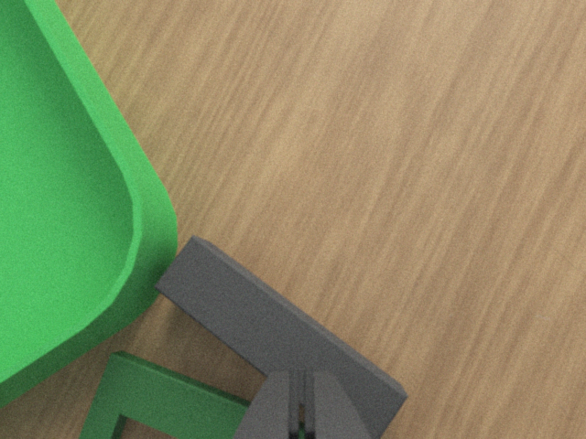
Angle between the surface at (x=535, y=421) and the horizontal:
0 degrees
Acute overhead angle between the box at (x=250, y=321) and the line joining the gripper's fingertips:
36 degrees
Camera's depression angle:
78 degrees
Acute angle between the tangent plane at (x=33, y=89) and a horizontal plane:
0 degrees
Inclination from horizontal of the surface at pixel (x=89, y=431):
0 degrees
